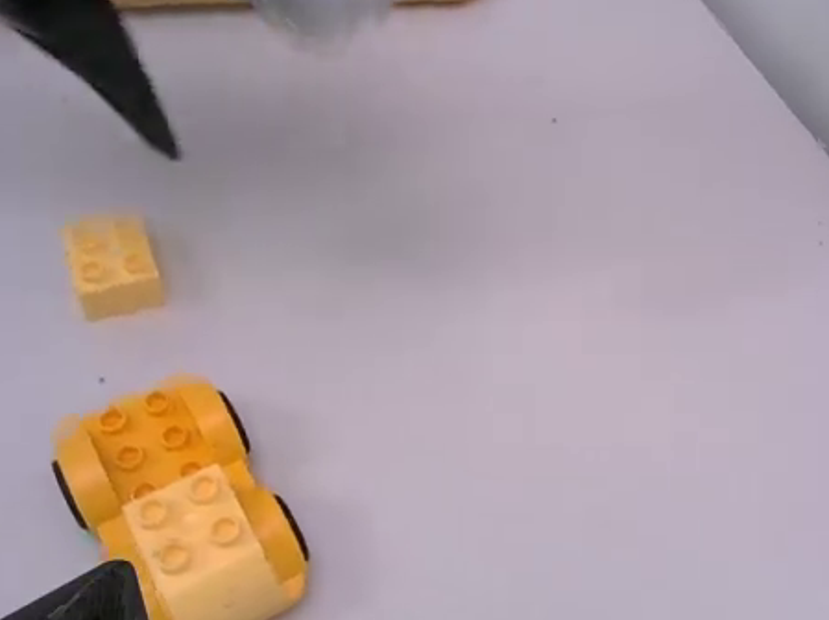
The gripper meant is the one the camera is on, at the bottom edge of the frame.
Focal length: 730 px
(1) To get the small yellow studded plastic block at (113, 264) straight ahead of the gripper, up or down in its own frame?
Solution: down
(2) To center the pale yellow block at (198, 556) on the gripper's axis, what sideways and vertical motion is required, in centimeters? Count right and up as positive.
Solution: (-9.2, -8.5)
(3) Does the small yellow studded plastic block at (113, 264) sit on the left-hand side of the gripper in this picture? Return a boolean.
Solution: true
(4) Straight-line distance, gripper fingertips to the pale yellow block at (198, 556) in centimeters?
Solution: 15.9
